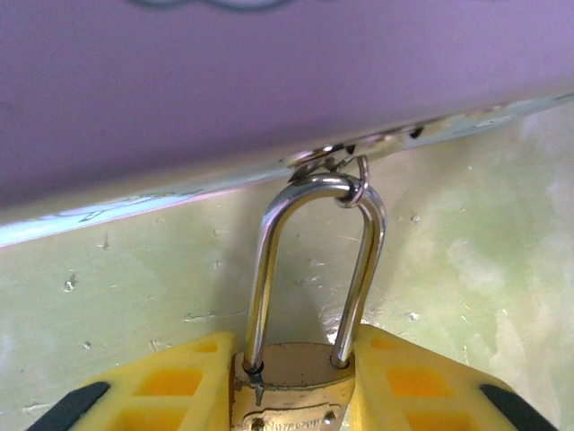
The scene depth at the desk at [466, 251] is 5 in.
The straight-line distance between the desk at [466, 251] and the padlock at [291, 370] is 3 in.
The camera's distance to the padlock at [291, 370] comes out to 3 in.
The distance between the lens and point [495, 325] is 5 in.
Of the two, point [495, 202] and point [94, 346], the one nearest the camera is point [94, 346].
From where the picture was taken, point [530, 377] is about 5 in away.
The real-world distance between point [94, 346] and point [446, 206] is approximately 4 in.
